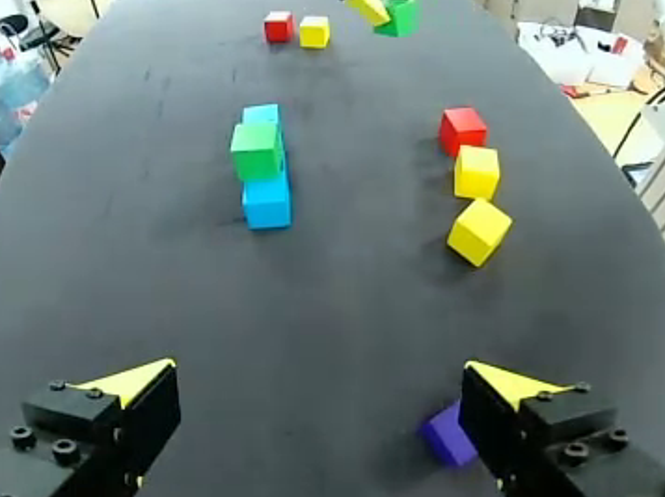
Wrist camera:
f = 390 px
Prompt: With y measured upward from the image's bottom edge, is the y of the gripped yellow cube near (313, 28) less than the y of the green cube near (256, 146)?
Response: no

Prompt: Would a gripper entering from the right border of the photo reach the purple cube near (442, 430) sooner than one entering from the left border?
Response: yes

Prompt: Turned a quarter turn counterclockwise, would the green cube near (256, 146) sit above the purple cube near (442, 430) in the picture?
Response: no

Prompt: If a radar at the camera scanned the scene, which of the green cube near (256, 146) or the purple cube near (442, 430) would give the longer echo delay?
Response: the green cube

